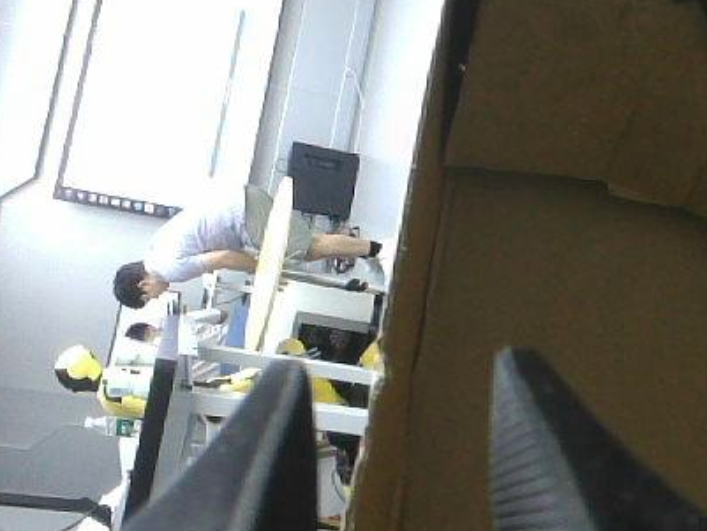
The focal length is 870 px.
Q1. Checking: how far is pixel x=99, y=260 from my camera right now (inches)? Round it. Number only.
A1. 240

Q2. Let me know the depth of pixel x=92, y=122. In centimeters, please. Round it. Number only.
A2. 590

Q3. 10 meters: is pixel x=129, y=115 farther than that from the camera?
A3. no

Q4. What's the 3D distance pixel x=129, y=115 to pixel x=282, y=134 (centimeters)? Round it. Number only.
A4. 104

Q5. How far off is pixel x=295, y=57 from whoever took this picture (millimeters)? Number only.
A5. 5824

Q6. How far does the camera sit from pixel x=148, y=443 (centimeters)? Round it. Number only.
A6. 203

